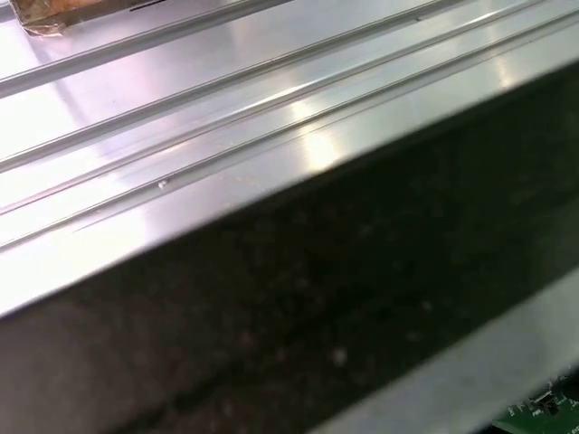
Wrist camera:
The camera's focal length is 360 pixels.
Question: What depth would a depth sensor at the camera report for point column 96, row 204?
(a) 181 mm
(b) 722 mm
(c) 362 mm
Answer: (a) 181 mm

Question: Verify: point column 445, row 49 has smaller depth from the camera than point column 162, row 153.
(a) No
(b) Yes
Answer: (a) No

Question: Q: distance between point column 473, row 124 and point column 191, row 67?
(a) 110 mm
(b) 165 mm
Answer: (b) 165 mm

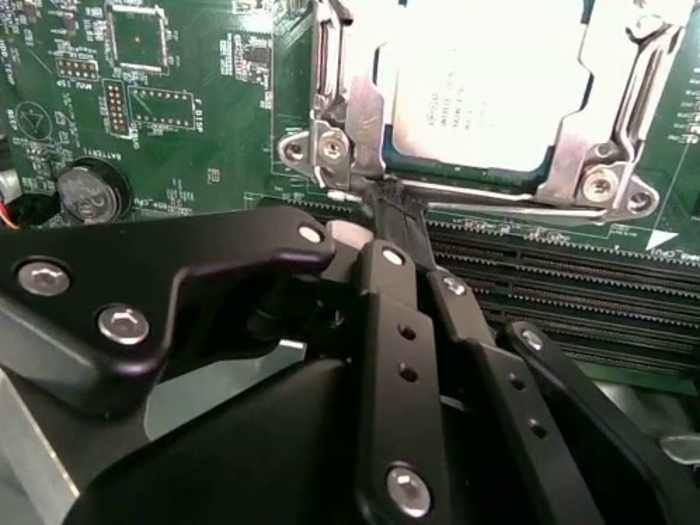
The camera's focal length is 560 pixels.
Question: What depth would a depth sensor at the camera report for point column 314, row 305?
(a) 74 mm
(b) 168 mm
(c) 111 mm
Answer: (c) 111 mm

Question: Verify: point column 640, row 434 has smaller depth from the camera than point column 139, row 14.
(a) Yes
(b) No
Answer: (a) Yes

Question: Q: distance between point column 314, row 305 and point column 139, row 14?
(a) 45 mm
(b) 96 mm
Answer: (b) 96 mm

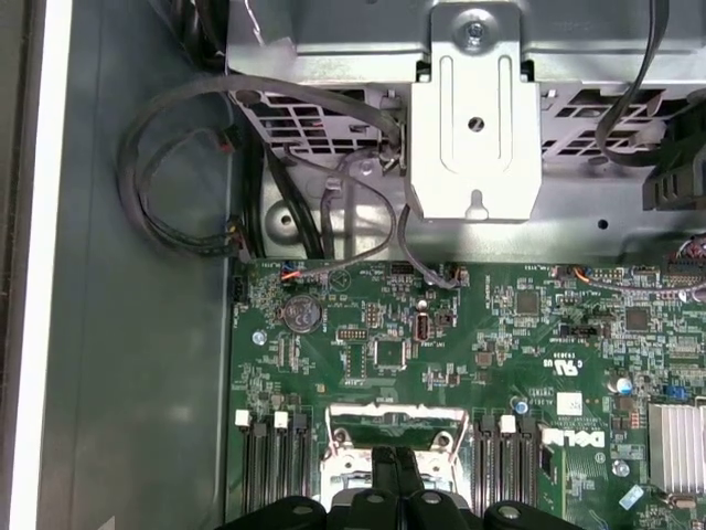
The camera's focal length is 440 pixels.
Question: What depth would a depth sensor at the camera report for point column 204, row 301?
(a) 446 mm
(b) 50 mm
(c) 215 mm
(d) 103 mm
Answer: (c) 215 mm

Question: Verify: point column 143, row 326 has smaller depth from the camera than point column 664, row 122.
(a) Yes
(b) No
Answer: (a) Yes

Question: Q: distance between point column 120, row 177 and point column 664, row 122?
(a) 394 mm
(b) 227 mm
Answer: (b) 227 mm

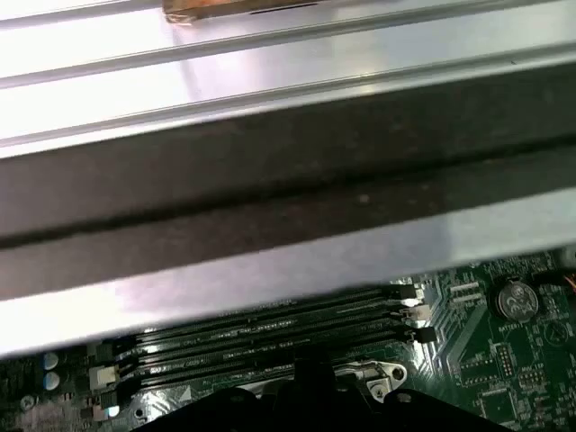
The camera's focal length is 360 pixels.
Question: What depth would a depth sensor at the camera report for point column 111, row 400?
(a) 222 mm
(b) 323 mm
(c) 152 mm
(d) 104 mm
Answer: (c) 152 mm

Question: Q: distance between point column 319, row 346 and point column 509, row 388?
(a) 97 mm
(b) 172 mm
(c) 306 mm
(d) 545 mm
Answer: (a) 97 mm

